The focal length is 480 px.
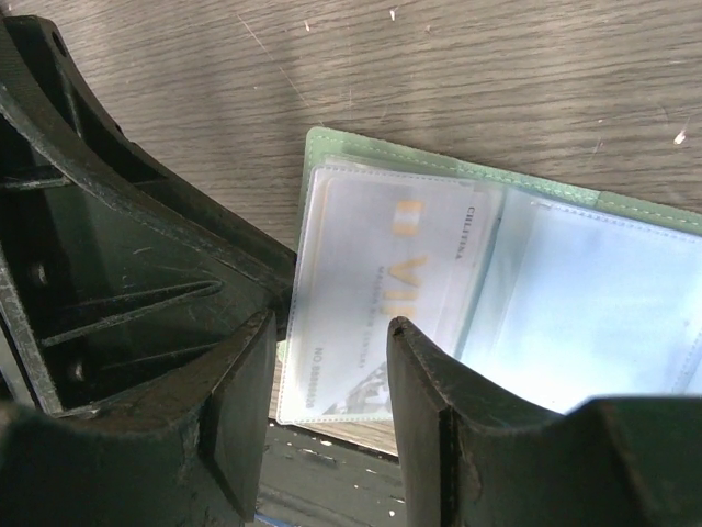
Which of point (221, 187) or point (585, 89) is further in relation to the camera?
point (221, 187)

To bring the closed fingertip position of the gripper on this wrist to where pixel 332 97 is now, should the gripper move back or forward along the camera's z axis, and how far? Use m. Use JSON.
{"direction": "forward", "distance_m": 0.029}

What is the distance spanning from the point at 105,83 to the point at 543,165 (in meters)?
0.213

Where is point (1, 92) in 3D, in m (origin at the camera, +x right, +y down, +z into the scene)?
(-0.071, -0.035, 0.094)

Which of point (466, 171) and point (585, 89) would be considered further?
point (466, 171)

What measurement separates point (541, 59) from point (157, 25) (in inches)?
6.55

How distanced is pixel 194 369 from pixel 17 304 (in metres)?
0.048

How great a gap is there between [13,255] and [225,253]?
0.167 feet

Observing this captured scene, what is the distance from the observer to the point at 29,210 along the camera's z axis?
0.111 metres

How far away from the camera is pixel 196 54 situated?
205 mm

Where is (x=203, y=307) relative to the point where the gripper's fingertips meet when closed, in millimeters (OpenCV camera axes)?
(-37, -7, -9)

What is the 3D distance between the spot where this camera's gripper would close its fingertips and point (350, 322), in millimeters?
11

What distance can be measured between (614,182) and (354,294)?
0.084m

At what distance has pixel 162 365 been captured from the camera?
0.455 ft

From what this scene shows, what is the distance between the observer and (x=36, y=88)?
107mm

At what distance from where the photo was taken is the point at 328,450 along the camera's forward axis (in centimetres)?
22.2

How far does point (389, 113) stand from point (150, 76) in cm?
12.5

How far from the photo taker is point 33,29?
135 mm

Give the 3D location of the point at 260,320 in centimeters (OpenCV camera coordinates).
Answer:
(-2.6, 1.6, 13.6)

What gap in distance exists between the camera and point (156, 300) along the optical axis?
130mm

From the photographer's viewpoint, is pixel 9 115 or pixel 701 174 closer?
pixel 9 115

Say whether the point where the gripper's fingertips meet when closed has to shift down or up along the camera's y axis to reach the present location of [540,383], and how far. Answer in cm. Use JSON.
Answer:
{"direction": "down", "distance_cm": 2.0}

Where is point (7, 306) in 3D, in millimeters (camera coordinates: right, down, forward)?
(-80, 10, 107)

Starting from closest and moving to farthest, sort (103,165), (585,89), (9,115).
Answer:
1. (9,115)
2. (103,165)
3. (585,89)

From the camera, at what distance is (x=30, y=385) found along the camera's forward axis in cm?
11.8

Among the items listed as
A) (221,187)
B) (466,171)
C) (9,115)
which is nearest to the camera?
(9,115)

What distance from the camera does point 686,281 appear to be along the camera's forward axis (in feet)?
0.429
